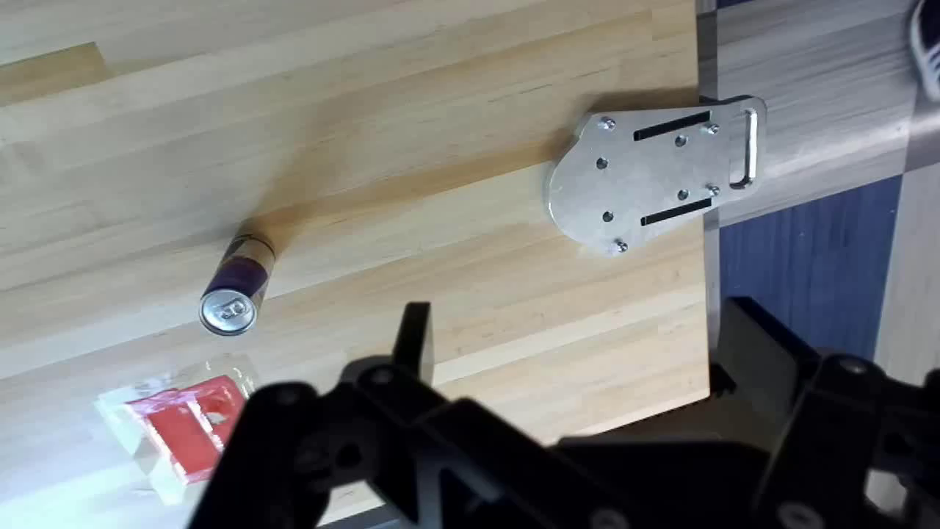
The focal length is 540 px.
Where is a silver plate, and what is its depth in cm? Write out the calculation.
Pixel: (654, 164)
Opposite edges: (650, 110), (665, 232)
Size in the image = √((665 − 650)² + (232 − 110)²) = 123 px
Real size ≈ 15.8 cm
Distance = focal length × real size / size in the image = 540 × 15.8 / 123 = 69.4 cm
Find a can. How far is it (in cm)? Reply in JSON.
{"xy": [230, 303], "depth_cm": 49.5}
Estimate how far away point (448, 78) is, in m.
0.577
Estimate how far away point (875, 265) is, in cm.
190.7
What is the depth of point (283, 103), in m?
0.554
